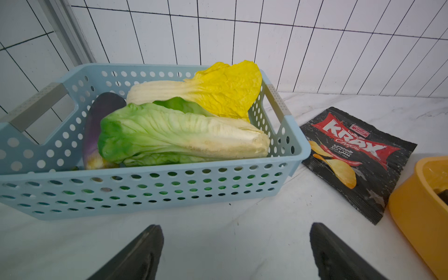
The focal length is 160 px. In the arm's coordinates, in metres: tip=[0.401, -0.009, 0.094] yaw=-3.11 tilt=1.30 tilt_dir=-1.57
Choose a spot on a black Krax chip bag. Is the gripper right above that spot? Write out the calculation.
Black Krax chip bag: pixel (358, 155)
Where the gripper would land: (222, 263)
Offset right in the image ≈ 0.214 m
Offset up in the image ≈ 0.133 m
Image right, in the arm's axes = (cos(yaw), sin(yaw)) = (cos(-3.11), sin(-3.11)) = (-1.000, -0.032)
Image up, in the arm's axes = (-sin(yaw), cos(yaw)) = (0.032, -1.000)
Move = offset right * image right + offset up * image up = 0.214 * (-1.000, -0.032) + 0.133 * (0.032, -1.000) = (-0.210, -0.140) m
Target = tip + move = (0.401, -0.009) + (-0.210, -0.140) = (0.191, -0.149) m
Length of the move = sqrt((-0.210)^2 + (-0.140)^2) = 0.252 m
Lined up (within 0.02 m)? 0.252 >= 0.02, so no
